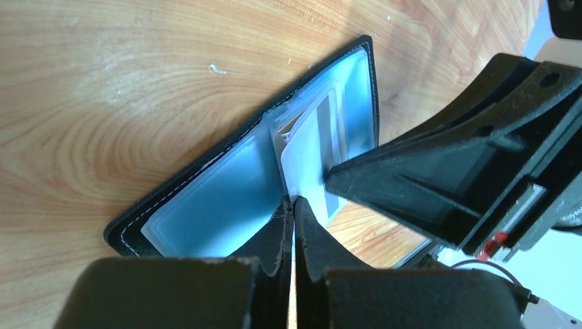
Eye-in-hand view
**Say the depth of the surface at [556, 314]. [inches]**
~13.8 inches

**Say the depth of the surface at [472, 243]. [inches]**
~6.2 inches

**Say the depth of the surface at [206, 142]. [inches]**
~4.6 inches

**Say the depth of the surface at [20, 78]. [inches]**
~2.8 inches

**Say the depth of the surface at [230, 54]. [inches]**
~4.4 inches

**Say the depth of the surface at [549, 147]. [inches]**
~5.2 inches

